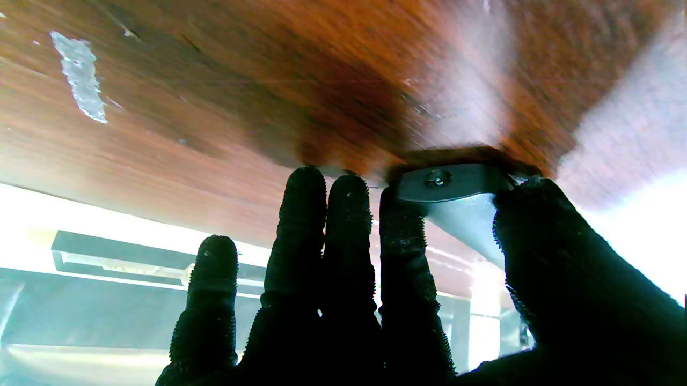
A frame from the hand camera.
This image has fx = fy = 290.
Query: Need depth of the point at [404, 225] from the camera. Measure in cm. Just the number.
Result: 11.0
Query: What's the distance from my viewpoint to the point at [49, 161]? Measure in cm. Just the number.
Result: 20.3
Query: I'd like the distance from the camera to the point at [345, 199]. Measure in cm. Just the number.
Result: 10.3
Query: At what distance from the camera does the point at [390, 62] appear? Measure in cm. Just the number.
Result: 6.4
